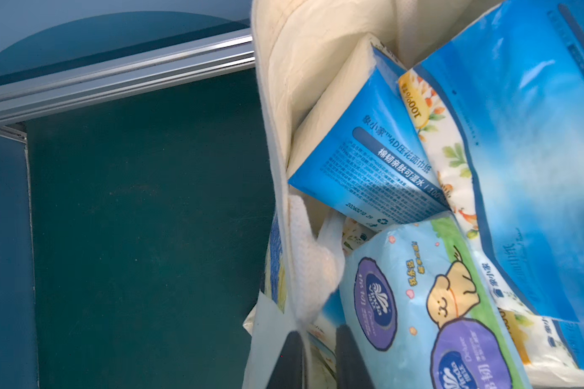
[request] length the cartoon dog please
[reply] about 26 millimeters
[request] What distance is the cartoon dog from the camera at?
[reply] about 128 millimeters
